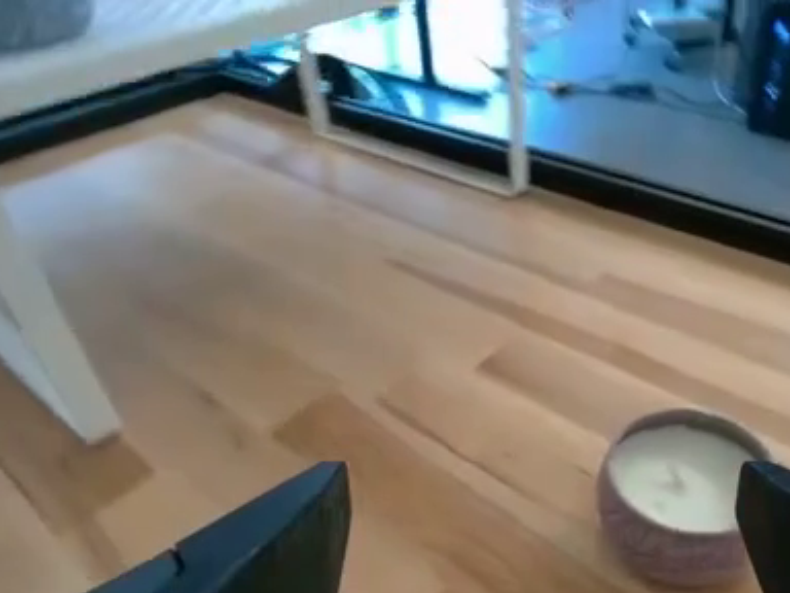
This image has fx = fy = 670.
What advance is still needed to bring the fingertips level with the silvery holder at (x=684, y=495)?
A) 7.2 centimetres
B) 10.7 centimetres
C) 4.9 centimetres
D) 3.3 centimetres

B

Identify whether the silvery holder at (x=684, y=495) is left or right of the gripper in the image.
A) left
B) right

B

